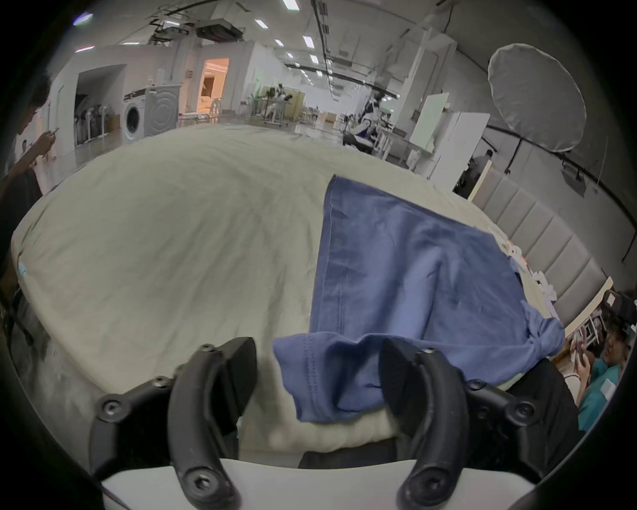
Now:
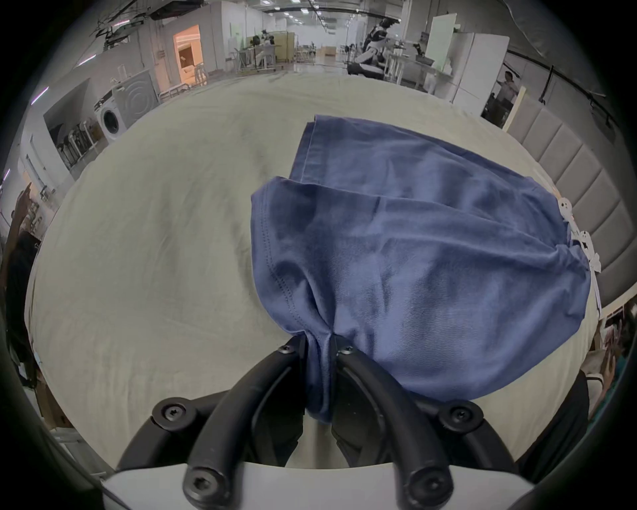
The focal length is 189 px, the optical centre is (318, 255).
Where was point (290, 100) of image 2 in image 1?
[315, 161]
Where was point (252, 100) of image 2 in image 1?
[288, 153]
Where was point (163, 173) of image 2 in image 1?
[239, 178]
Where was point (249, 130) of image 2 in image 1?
[296, 174]
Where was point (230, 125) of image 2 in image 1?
[280, 166]
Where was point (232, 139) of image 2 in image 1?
[286, 176]
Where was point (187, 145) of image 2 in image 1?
[252, 168]
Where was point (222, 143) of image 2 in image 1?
[280, 176]
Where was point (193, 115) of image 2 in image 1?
[242, 148]
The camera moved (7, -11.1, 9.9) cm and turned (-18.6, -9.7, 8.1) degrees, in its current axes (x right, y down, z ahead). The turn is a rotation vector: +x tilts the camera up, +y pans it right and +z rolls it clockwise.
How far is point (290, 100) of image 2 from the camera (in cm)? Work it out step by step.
Same point in image 1: (315, 161)
Lens distortion: too large to triangulate
Estimated depth ≈ 27.8 cm
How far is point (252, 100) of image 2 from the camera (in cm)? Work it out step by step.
Same point in image 1: (288, 153)
Lens distortion: too large to triangulate
Estimated depth ≈ 28.5 cm
